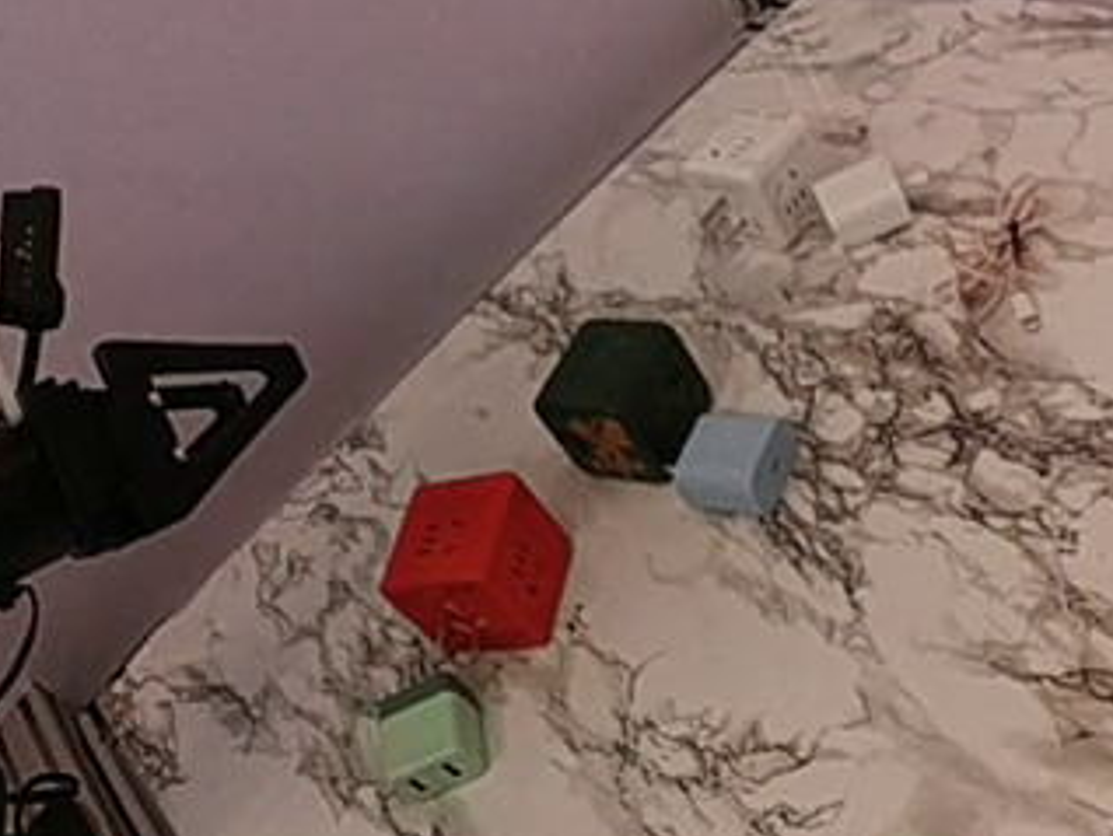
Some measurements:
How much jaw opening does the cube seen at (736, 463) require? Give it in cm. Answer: 5.0
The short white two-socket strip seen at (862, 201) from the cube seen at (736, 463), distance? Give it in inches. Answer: 6.8
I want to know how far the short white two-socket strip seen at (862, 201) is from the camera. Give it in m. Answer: 0.597
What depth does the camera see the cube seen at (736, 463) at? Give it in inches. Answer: 20.7
